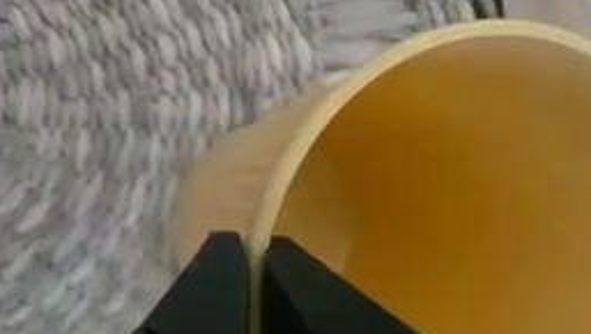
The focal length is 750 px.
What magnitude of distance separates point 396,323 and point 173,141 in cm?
14.2

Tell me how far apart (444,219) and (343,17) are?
84 millimetres

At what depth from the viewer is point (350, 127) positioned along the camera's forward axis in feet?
0.566

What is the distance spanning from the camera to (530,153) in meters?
0.148

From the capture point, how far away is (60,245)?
201 millimetres

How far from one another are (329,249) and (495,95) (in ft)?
0.213

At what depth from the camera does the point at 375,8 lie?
23.3 cm

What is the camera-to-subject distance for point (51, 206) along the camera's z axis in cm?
20.0

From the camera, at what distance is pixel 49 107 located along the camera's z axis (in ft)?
0.661

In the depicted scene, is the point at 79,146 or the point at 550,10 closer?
the point at 79,146

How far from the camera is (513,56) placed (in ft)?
0.405

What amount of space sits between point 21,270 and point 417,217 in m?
0.105

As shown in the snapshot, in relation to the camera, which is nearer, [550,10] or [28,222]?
[28,222]

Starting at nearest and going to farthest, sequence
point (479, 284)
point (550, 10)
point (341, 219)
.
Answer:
1. point (479, 284)
2. point (341, 219)
3. point (550, 10)

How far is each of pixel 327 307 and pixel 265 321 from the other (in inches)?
0.52

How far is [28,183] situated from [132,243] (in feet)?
0.109

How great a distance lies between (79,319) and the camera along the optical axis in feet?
0.661

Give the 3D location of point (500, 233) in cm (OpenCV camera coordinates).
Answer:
(4.0, 1.3, 15.9)

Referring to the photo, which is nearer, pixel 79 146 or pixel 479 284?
pixel 479 284

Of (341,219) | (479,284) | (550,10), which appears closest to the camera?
(479,284)

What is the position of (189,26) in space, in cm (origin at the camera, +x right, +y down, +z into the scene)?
(-3.1, -4.1, 21.5)

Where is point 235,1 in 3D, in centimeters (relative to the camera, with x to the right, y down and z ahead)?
(-1.8, -4.9, 21.9)

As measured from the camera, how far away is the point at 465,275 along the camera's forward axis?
16.5cm
